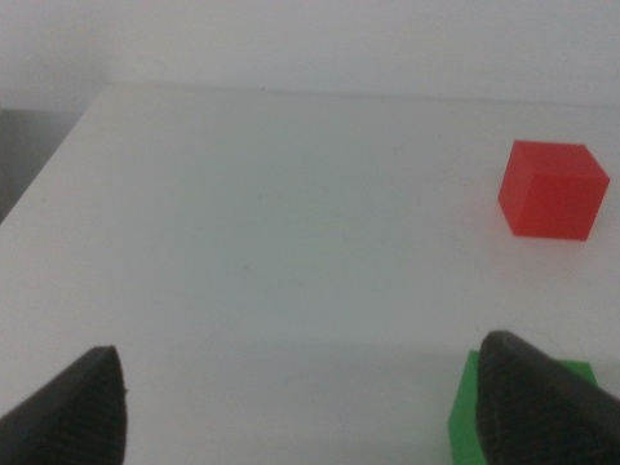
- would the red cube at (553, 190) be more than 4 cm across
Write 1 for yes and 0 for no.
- 1
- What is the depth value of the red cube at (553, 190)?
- 39.8 cm
